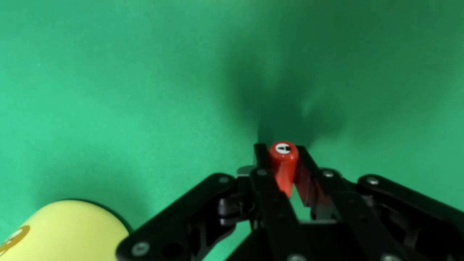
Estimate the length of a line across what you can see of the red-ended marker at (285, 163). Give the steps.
Actual size ≈ 2.9 cm
Opposite edges: (280, 141), (292, 188)
Apparent size = √((292 − 280)² + (188 − 141)²) = 49 px
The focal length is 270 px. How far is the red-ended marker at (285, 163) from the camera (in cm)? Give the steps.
Distance from the camera = focal length × actual size ÷ apparent size = 270 × 2.9 ÷ 49 = 16.0 cm
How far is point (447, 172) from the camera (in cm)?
18.8
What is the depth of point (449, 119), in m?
0.171
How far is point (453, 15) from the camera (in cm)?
14.5
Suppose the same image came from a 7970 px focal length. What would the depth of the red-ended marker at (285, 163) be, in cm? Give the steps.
Distance from the camera = focal length × actual size ÷ apparent size = 7970 × 2.9 ÷ 49 = 471.7 cm
